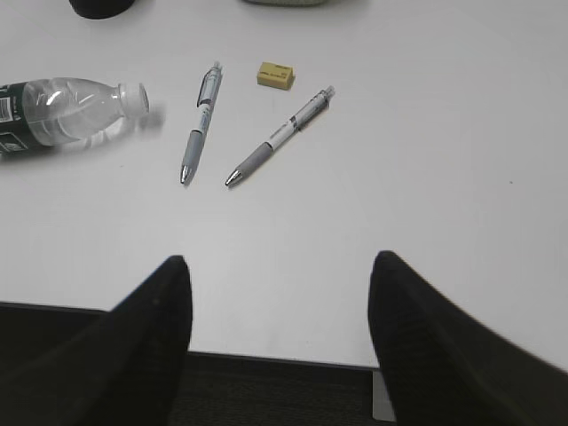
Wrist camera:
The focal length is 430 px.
Putting the eraser and the bottle at (56, 111) in a lunchbox without changing their sideways order in the image, on which side does the eraser end up: left or right?
Answer: Right
If this photo were rotated 90 degrees clockwise, would the eraser end up below or above the bottle at (56, 111)?
Answer: Below
